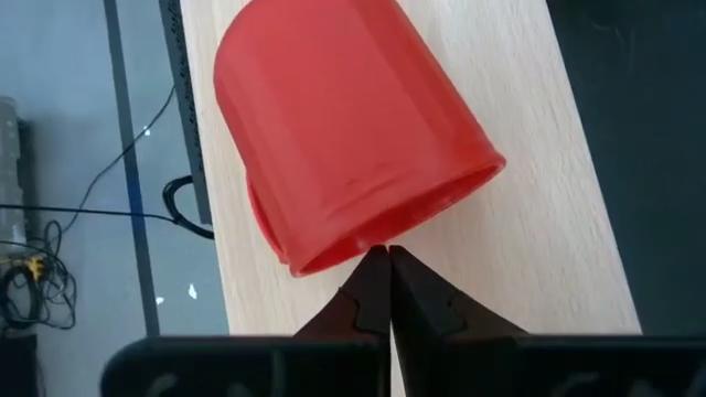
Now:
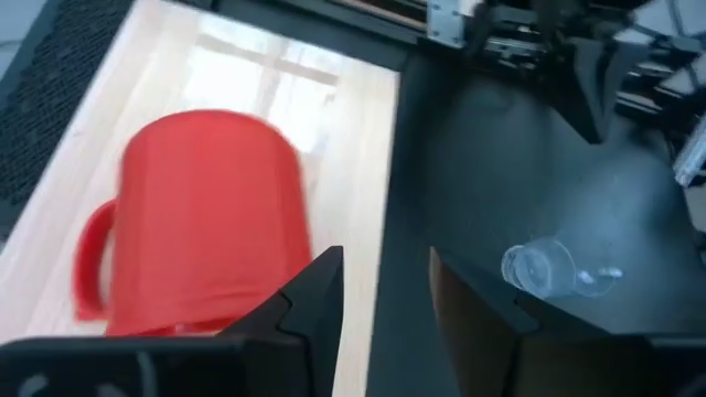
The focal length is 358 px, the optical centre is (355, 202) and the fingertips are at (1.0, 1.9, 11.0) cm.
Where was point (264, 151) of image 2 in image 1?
[344, 11]
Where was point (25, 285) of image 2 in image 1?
[239, 251]
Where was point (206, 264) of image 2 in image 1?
[339, 164]
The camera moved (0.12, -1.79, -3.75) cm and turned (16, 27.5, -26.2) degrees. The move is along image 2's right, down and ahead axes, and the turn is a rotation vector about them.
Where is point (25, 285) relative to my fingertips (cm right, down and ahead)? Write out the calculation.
Same point in image 1: (239, 251)
Lens distortion: small
With the camera's turn undone = (239, 251) rotated by (-16, -27.5, 26.2) degrees = (-69, 261)
Disparity in x = -69 - 25 = -94 px
Pixels from centre = -69 - 355 = -424 px
Depth = (focal length * move right - pixels from centre * move ahead) / disparity = (358 * 0.12 - (-424) * (-3.75)) / (-94) = (42.96 - 1590) / (-94) = -1547.04 / (-94) = 16.5 cm
Right of the camera ≈ -15.4 cm
Down from the camera ≈ 3.9 cm
Offset = (right, down, depth) - fingertips = (-15.4, 3.9, 16.5) - (1.0, 1.9, 11.0) = (-16.4, 2.0, 5.5) cm
Is that point where the fingertips would close? no
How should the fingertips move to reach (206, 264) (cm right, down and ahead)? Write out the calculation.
Same point in image 1: (339, 164)
Lens distortion: small
With the camera's turn undone = (339, 164) rotated by (-16, -27.5, 26.2) degrees = (151, 217)
Disparity in x = 151 - 206 = -55 px
Pixels from centre = 151 - 355 = -204 px
Depth = (focal length * move right - pixels from centre * move ahead) / disparity = (358 * 0.12 - (-204) * (-3.75)) / (-55) = (42.96 - 765) / (-55) = -722.04 / (-55) = 13.1 cm
Right of the camera = (x - centre x) * depth / focal length = (206 - 355) * 13.1 / 358 = -5.5 cm
Down from the camera = (y - centre y) * depth / focal length = (264 - 202) * 13.1 / 358 = 2.3 cm
Offset = (right, down, depth) - fingertips = (-5.5, 2.3, 13.1) - (1.0, 1.9, 11.0) = (-6.5, 0.4, 2.1) cm
Is that point where the fingertips would close? no
